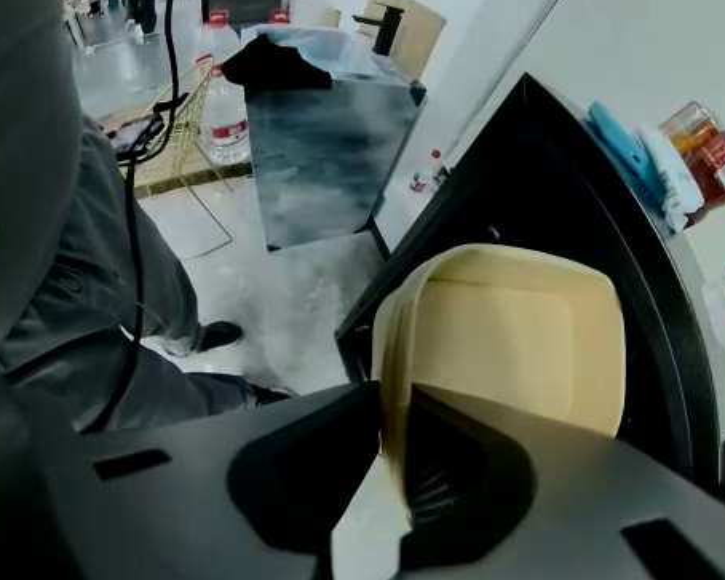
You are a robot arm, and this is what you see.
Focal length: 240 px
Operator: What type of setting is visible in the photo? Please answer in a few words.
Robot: An indoor room
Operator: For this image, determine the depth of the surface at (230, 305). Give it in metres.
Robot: Approximately 0.992 m
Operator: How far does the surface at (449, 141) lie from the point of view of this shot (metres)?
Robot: Approximately 0.789 m
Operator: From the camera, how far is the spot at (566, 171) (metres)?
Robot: Approximately 0.121 m
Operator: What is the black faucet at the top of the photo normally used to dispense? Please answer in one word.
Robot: Water
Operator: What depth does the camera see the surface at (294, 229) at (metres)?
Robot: Approximately 1.020 m
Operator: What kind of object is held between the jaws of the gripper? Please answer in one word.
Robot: Container
